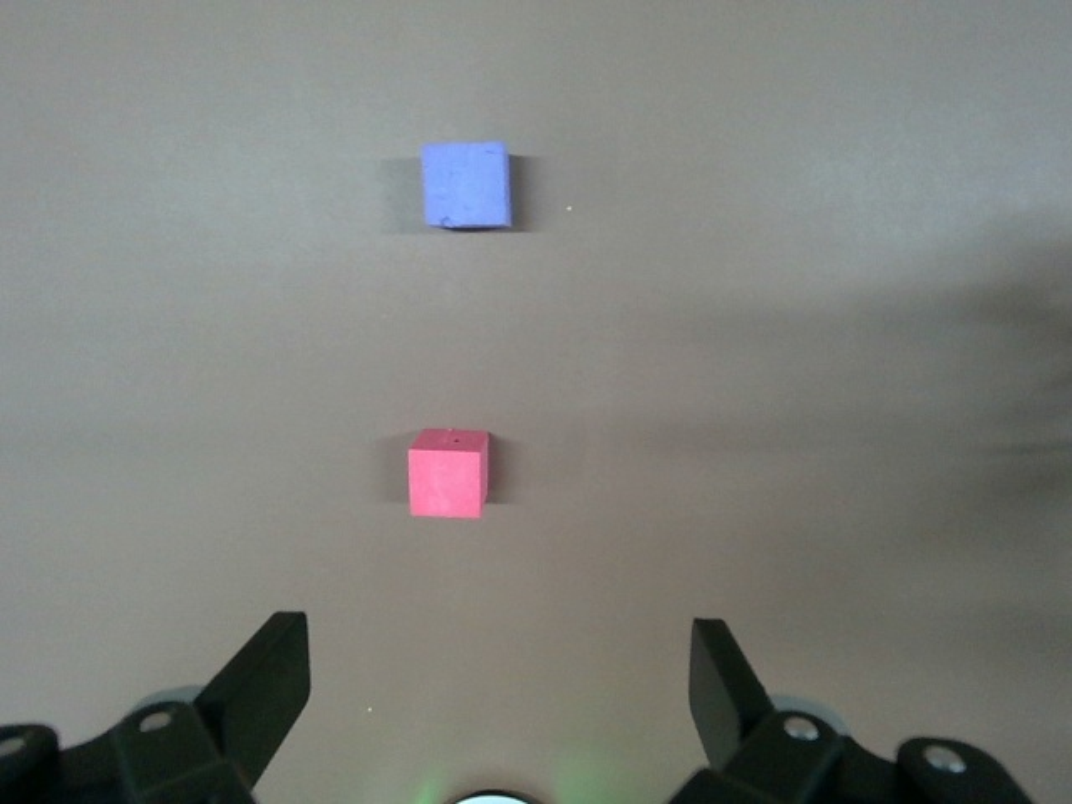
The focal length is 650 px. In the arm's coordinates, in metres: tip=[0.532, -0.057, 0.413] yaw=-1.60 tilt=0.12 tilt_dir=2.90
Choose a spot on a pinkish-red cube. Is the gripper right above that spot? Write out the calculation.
Pinkish-red cube: at (448, 459)
Going straight down, the gripper lands at: (541, 380)
Error right in the image ≈ -0.077 m
Error up in the image ≈ -0.056 m
Image right, in the arm's axes = (cos(yaw), sin(yaw)) = (cos(-1.60), sin(-1.60)) = (-0.029, -1.000)
Image up, in the arm's axes = (-sin(yaw), cos(yaw)) = (1.000, -0.029)
Move = error right × image right + error up × image up = -0.077 × (-0.029, -1.000) + (-0.056) × (1.000, -0.029) = (-0.054, 0.079) m
Goal = tip + move = (0.532, -0.057) + (-0.054, 0.079) = (0.478, 0.022) m
Length of the move = √((-0.054)² + 0.079²) = 0.096 m
Lined up (within 0.02 m)? 0.096 ≥ 0.02, so no
